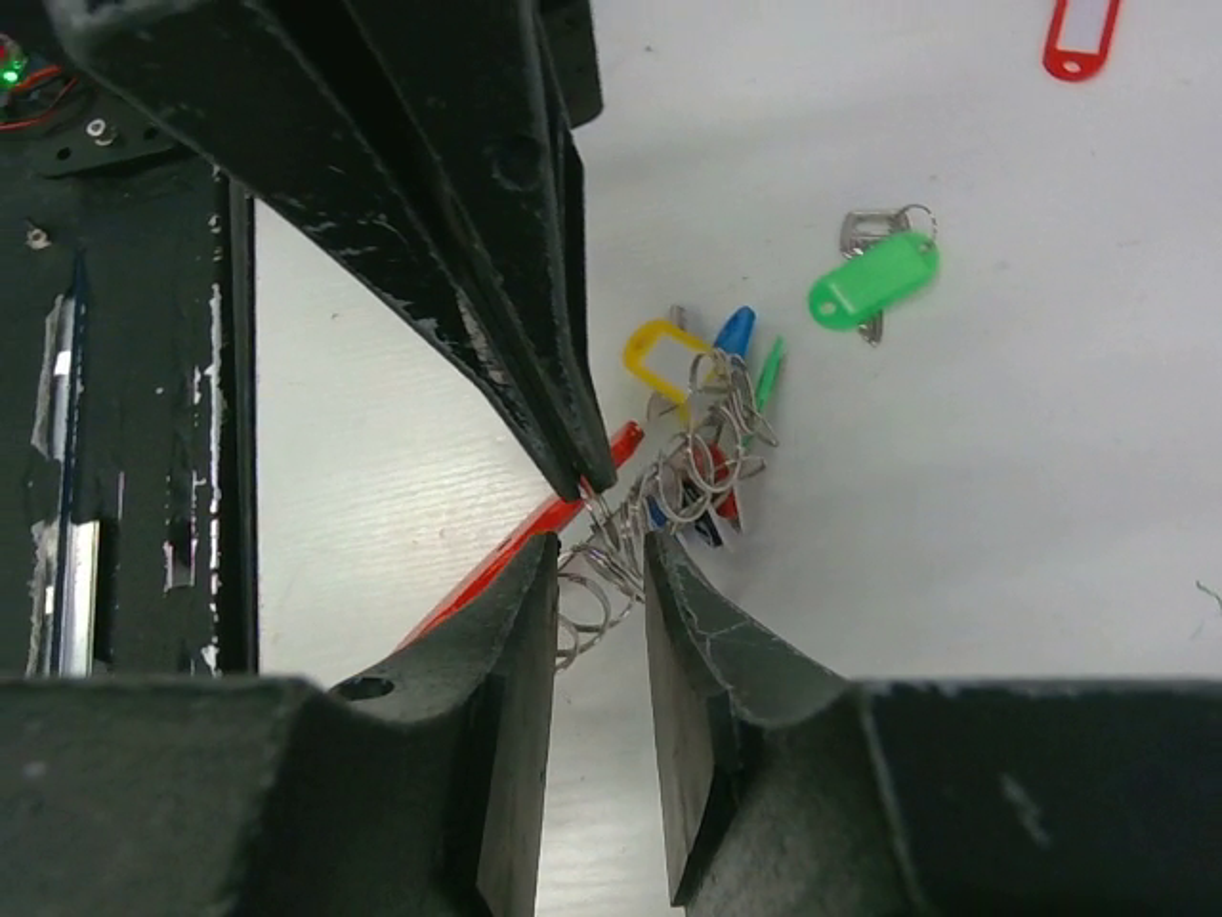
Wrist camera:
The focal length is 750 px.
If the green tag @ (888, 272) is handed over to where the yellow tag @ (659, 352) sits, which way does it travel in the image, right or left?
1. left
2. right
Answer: 1. left
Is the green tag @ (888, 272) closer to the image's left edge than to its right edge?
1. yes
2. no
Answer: 2. no
